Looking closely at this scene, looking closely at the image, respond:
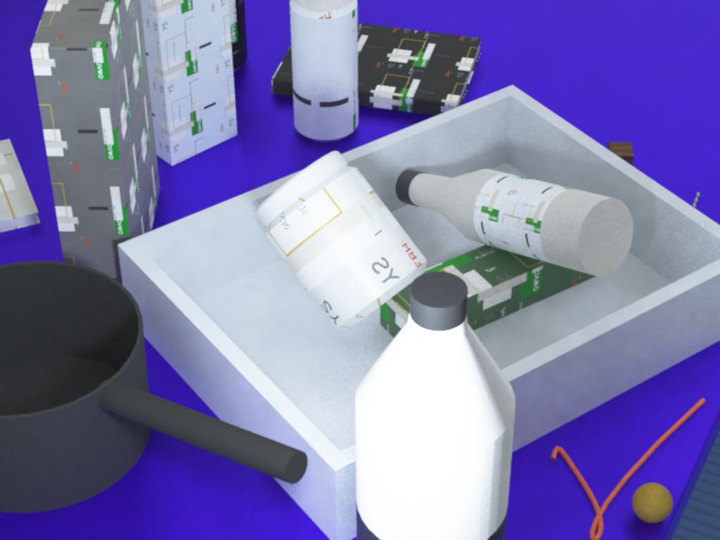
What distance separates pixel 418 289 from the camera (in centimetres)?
81.6

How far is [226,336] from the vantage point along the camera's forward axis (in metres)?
1.147

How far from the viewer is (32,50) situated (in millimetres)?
1148

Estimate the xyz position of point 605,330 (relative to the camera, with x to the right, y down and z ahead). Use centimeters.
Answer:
(17.9, 4.4, 115.0)

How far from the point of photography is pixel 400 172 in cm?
136.4

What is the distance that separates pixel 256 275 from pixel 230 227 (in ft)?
0.192

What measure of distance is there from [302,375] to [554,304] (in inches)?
8.65

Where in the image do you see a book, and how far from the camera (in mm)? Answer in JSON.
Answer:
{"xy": [405, 69], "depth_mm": 1545}

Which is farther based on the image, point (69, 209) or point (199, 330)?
point (69, 209)

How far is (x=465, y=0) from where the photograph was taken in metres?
1.683

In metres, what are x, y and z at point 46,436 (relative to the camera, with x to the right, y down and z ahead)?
(-0.213, 0.113, 1.070)

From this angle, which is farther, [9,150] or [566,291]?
[9,150]

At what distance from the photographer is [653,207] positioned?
1.288 meters

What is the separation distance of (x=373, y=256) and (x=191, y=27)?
34.2cm

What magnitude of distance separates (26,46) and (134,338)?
1.819 feet

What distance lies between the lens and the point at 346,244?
3.781 ft

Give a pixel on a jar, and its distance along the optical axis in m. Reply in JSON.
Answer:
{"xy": [339, 240], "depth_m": 1.153}

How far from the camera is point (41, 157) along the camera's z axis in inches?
57.38

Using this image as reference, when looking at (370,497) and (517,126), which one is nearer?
(370,497)
